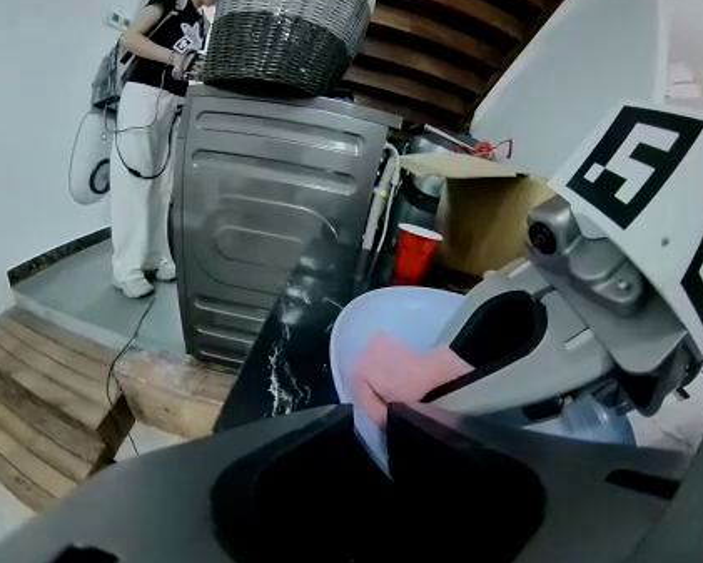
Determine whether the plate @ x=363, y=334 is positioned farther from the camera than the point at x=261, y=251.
No
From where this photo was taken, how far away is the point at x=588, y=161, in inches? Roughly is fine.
3 in
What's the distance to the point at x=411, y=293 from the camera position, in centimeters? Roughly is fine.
26 cm
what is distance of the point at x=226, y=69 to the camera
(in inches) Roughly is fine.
16 in
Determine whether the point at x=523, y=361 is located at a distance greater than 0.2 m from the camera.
No
